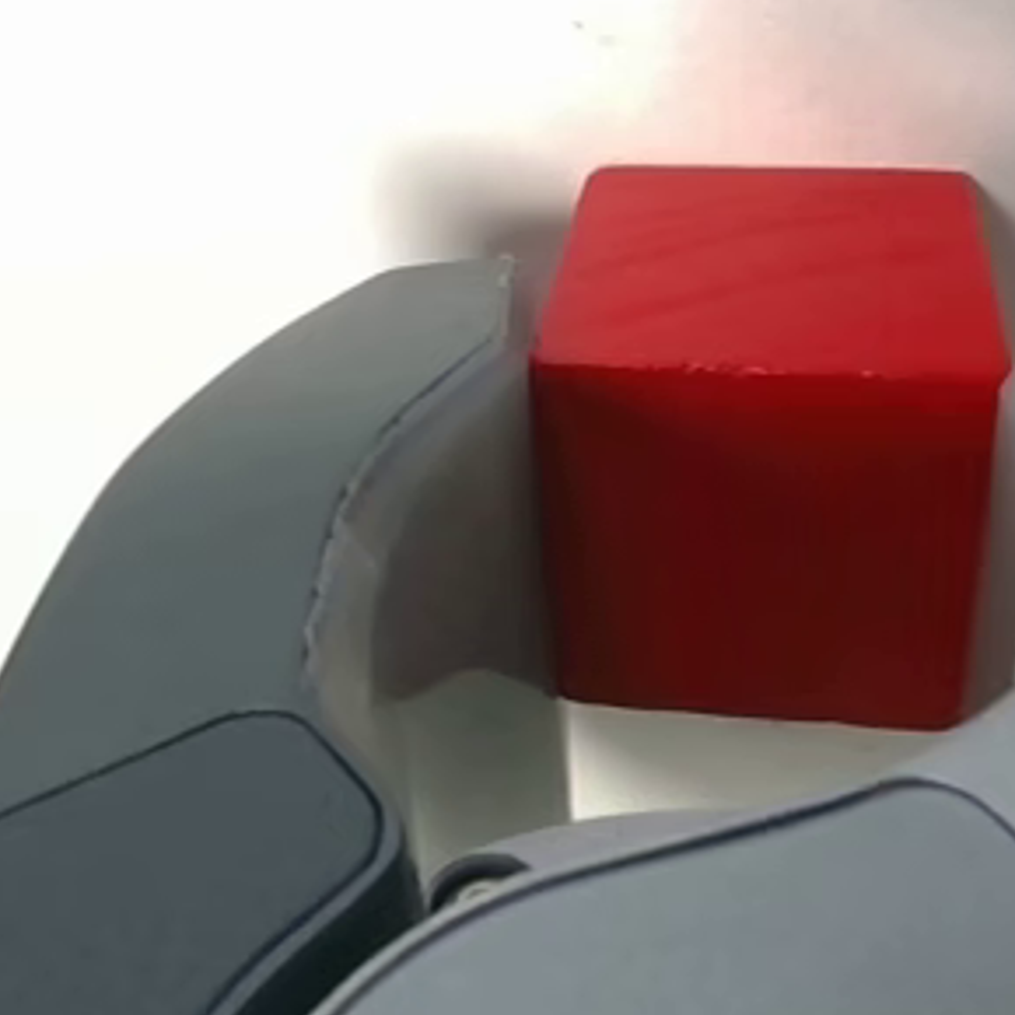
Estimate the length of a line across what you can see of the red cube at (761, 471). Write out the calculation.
Actual size: about 5.4 cm
Edges: (743, 714), (785, 169)
Size in the image = sqrt((785 - 743)^2 + (714 - 169)^2) = 547 px
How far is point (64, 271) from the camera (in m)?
0.170
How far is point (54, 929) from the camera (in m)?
0.066
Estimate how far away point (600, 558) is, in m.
0.122
